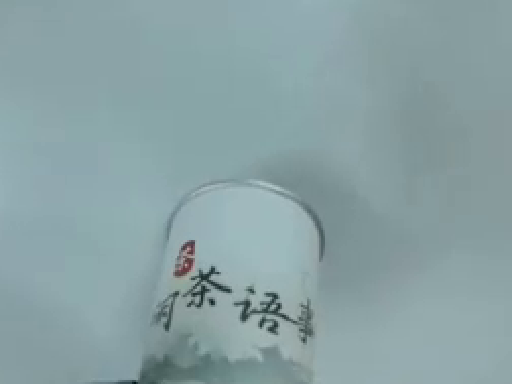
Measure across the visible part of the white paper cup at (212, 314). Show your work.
Real span ≈ 5.6 cm
Opposite edges: (153, 306), (314, 330)
Span in pixels = √((314 − 153)² + (330 − 306)²) = 163 px
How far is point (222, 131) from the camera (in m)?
0.133
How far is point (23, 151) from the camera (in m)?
0.126
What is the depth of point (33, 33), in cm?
10.6
